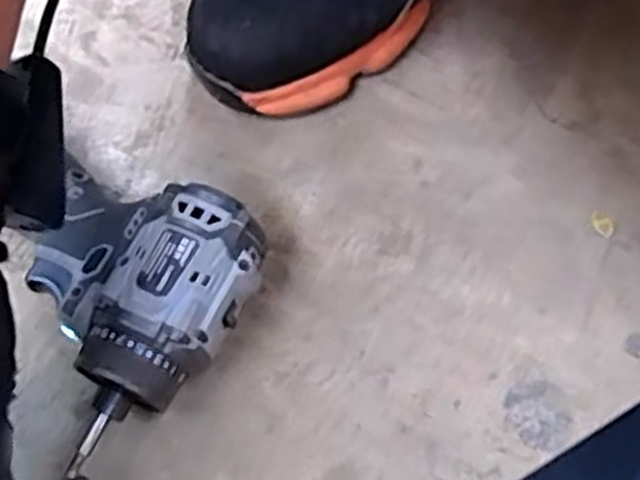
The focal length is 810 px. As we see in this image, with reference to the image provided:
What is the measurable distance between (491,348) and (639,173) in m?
0.130

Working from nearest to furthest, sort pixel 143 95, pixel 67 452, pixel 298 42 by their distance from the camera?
pixel 67 452 < pixel 298 42 < pixel 143 95

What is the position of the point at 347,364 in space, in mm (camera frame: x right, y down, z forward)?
(14, 63, 399)

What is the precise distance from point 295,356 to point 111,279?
0.097 metres

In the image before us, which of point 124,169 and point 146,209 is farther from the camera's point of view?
point 124,169

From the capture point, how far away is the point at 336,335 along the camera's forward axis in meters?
0.407

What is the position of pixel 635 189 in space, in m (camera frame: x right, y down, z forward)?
(0.170, -0.026, 0.431)

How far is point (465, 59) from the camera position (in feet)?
1.551

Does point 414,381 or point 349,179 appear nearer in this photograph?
point 414,381

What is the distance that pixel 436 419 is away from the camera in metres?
0.386

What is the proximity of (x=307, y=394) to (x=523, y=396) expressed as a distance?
0.349ft

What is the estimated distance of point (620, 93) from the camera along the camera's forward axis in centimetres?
45.2

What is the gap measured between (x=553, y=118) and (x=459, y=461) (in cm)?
20.0

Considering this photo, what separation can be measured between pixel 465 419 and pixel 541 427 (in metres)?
0.036

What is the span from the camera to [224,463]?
0.382 m

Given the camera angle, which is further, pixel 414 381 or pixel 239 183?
pixel 239 183

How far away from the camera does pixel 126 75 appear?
47.9cm

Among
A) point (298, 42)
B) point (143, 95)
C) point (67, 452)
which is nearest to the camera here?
point (67, 452)

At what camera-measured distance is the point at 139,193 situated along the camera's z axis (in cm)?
44.9

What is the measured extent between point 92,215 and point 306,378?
0.130 m

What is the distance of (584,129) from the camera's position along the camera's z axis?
1.465ft

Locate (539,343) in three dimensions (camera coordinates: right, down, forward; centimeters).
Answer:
(11.1, 5.2, 39.8)

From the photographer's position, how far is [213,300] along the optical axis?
370 millimetres
